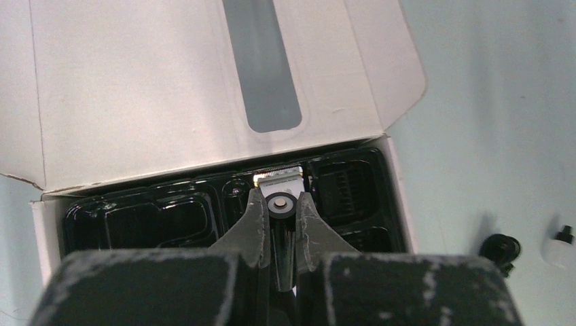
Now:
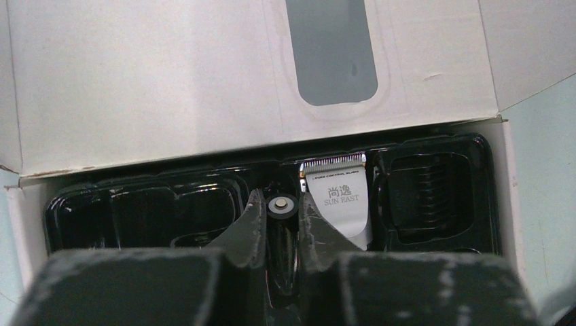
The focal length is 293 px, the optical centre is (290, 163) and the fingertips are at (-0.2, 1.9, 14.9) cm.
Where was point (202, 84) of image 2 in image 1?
[180, 121]
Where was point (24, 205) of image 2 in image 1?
[45, 215]
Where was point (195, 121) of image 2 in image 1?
[176, 146]
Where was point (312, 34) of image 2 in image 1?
[255, 86]
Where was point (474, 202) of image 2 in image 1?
[378, 194]
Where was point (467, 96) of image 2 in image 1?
[362, 122]
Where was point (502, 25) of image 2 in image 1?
[379, 77]
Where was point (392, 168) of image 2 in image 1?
[319, 174]
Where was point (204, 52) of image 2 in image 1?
[180, 100]
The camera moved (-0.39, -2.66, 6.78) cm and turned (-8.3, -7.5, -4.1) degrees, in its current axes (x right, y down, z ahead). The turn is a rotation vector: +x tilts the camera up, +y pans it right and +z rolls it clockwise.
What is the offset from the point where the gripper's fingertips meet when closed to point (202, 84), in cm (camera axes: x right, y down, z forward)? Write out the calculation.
Same point in image 1: (180, 121)
Lens distortion: small
Corrected for the turn = (180, 121) rotated by (8.3, 7.5, 4.1) degrees = (224, 73)
Shift in x = 224 - 202 = 22 px
Pixels from centre = 224 - 290 = -66 px
Depth = (focal length × move right - pixels from centre × move ahead) / shift = (293 × (-0.39) - (-66) × 6.78) / 22 = (-114.27 - (-447.48)) / 22 = 333.21 / 22 = 15.1 cm
Right of the camera = (x - centre x) × depth / focal length = (202 - 290) × 15.1 / 293 = -4.5 cm
Down from the camera = (y - centre y) × depth / focal length = (84 - 163) × 15.1 / 293 = -4.1 cm
From the fingertips = (right, down, depth) - fingertips = (-4.5, -4.1, 15.1) - (-0.2, 1.9, 14.9) = (-4.3, -6.0, 0.2) cm
Would the fingertips close on that exact spot? no
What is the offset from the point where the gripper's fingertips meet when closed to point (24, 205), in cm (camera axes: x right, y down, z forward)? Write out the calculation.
Same point in image 1: (45, 215)
Lens distortion: small
Corrected for the turn = (45, 215) rotated by (8.3, 7.5, 4.1) degrees = (105, 155)
Shift in x = 105 - 24 = 81 px
Pixels from centre = 105 - 290 = -185 px
Depth = (focal length × move right - pixels from centre × move ahead) / shift = (293 × (-0.39) - (-185) × 6.78) / 81 = (-114.27 - (-1254.3)) / 81 = 1140.03 / 81 = 14.1 cm
Right of the camera ≈ -13.0 cm
Down from the camera ≈ 2.0 cm
From the fingertips = (right, down, depth) - fingertips = (-13.0, 2.0, 14.1) - (-0.2, 1.9, 14.9) = (-12.8, 0.1, -0.8) cm
Would the fingertips close on that exact spot? no
